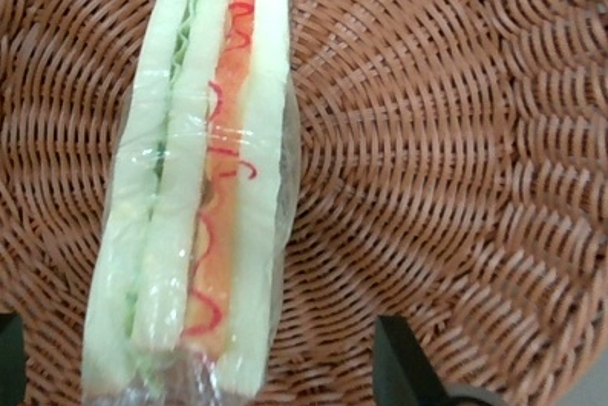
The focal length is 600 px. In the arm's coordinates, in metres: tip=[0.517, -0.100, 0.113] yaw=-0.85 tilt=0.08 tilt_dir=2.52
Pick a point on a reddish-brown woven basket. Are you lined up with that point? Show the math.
Reddish-brown woven basket: pixel (483, 65)
Where the gripper would land: (203, 323)
Offset right in the picture ≈ 0.101 m
Offset up in the picture ≈ 0.064 m
Picture right, in the arm's axes = (cos(yaw), sin(yaw)) = (cos(-0.85), sin(-0.85)) = (0.660, -0.751)
Picture up, in the arm's axes = (-sin(yaw), cos(yaw)) = (0.751, 0.660)
Move = offset right * picture right + offset up * picture up = 0.101 * (0.660, -0.751) + 0.064 * (0.751, 0.660) = (0.115, -0.034) m
New position = tip + move = (0.517, -0.100) + (0.115, -0.034) = (0.632, -0.134) m
Distance to move = sqrt(0.115^2 + (-0.034)^2) = 0.120 m
Lined up (within 0.02 m)? 0.120 >= 0.02, so no
